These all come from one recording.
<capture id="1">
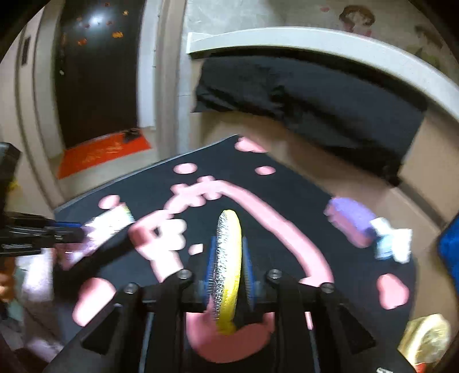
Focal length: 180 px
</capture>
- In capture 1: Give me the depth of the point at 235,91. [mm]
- 423 mm.
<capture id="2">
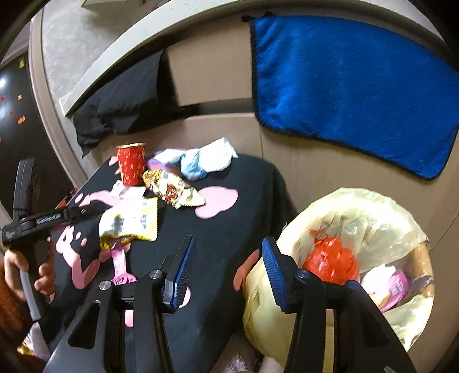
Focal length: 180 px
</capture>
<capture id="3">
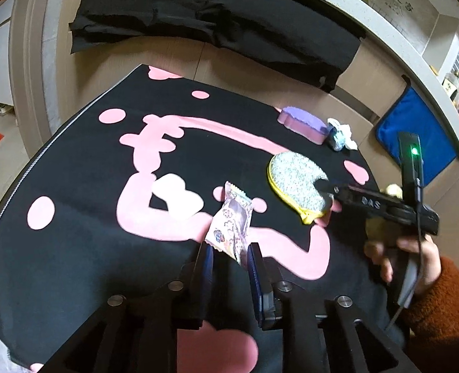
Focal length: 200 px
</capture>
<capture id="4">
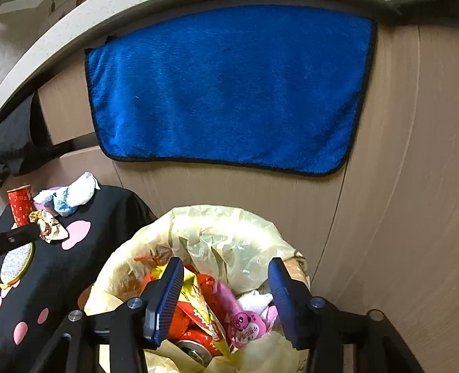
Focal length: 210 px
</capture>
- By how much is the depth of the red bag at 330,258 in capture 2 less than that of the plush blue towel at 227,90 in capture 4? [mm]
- 53 mm.
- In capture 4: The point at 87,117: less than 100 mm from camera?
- Nope.
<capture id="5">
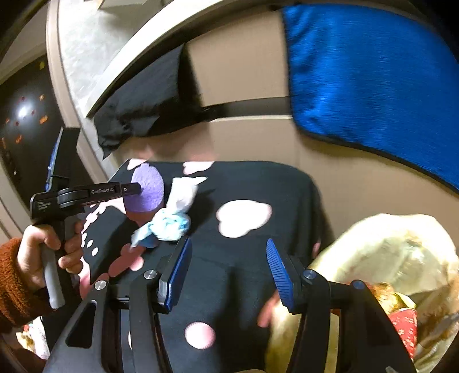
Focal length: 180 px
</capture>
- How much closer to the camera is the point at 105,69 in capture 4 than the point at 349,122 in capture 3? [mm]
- 184 mm.
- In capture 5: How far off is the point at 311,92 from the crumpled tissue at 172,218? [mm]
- 234 mm.
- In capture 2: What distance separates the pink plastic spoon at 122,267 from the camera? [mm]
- 191 mm.
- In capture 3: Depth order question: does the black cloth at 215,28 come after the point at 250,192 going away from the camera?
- Yep.
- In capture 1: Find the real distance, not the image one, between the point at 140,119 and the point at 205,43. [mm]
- 1619 mm.
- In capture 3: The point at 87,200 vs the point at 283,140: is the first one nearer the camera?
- Yep.
